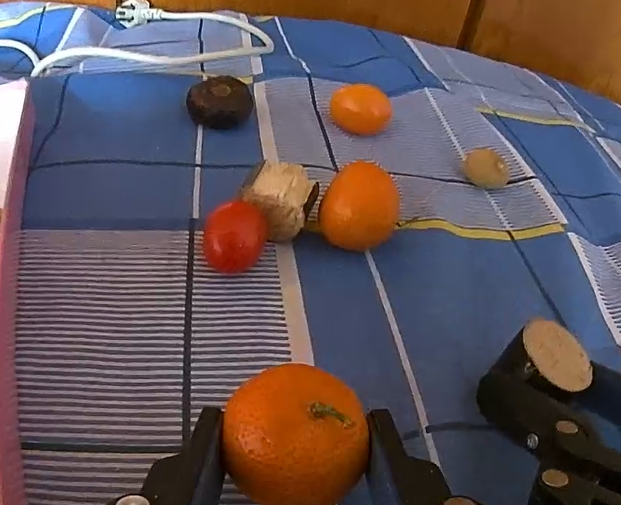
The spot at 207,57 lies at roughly 28.3cm from the camera.
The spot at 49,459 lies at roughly 11.2cm from the camera.
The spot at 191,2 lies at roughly 40.4cm from the camera.
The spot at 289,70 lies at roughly 31.4cm from the camera.
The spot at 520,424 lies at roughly 12.5cm from the camera.
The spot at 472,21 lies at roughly 46.6cm from the camera.
